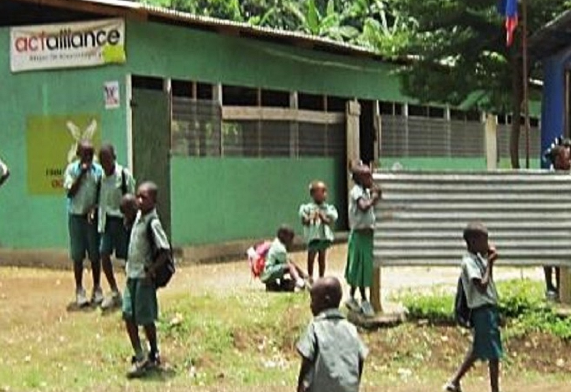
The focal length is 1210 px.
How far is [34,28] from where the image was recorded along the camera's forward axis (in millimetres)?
14381

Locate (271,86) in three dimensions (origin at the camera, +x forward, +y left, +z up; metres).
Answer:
(16.79, 0.20, 1.53)

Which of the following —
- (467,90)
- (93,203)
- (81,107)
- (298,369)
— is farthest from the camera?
(467,90)

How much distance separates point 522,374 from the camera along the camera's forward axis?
363 inches

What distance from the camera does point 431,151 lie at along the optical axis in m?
21.7

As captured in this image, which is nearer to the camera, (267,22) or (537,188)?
(537,188)

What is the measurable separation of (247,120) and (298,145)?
154 cm

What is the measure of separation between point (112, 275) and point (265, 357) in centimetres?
190

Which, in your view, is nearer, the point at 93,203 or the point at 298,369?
the point at 298,369

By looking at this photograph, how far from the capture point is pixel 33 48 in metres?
14.4

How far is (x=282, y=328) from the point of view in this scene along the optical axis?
9.84 metres

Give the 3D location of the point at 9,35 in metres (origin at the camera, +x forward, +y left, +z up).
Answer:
(14.55, 3.34, 1.94)

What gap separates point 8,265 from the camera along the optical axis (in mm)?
14714

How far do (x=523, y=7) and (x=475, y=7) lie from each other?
17.3 feet

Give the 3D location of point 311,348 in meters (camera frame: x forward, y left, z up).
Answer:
(5.88, -0.13, -0.74)

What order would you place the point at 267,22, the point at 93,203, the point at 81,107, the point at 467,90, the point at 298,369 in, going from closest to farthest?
1. the point at 298,369
2. the point at 93,203
3. the point at 81,107
4. the point at 467,90
5. the point at 267,22

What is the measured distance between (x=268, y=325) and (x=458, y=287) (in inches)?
86.2

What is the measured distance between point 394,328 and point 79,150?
321 cm

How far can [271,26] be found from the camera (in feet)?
101

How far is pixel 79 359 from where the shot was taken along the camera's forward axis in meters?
9.26

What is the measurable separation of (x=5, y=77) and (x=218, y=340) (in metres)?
6.39

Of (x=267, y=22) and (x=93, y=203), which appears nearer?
(x=93, y=203)

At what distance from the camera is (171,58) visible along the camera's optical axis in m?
14.7
